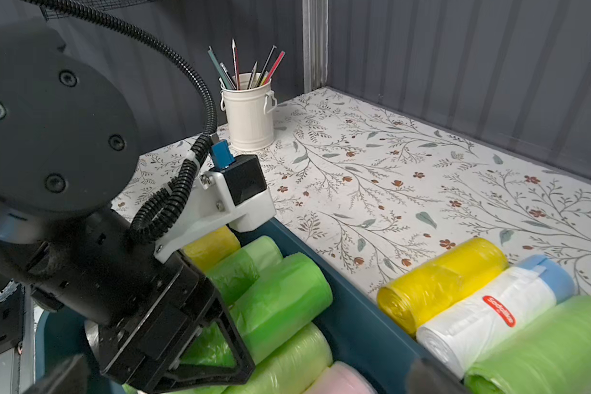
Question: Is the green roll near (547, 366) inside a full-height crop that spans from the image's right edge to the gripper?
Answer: yes

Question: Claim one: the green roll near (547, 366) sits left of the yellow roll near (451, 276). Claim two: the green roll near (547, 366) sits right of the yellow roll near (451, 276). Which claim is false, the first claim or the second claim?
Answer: the first claim

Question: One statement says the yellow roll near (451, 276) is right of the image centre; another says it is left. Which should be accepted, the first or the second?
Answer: the first

